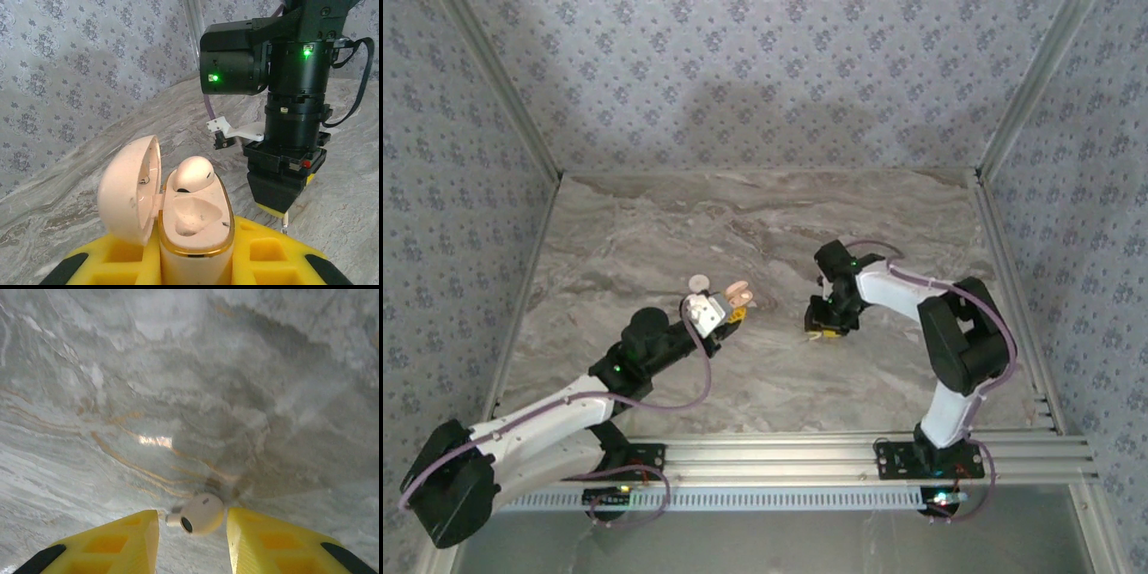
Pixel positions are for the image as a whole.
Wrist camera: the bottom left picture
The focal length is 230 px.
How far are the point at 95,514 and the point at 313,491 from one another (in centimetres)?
11.2

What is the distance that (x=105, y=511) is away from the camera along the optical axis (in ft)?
0.415

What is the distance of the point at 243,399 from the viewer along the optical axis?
7.7 cm

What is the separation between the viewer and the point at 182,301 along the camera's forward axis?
6.9 centimetres

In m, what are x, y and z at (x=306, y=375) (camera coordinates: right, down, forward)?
(0.034, -0.017, 0.068)

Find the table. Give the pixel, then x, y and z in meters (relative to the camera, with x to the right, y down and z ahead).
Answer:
(178, 378), at (-0.004, -0.018, 0.080)

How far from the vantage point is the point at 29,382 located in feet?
0.335

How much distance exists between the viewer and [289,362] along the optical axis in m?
0.068

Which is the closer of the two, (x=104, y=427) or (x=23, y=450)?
(x=104, y=427)

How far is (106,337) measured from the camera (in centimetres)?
8.2

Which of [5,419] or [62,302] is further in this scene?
[5,419]

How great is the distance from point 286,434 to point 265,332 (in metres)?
0.033

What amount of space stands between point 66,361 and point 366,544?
5.31 inches

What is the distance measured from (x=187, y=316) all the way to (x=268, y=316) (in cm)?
2.4

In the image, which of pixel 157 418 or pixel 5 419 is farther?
pixel 5 419

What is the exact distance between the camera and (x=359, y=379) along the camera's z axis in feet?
0.211

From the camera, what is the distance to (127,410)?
9.3 centimetres

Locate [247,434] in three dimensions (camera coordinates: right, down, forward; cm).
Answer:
(2.0, 0.1, 8.2)
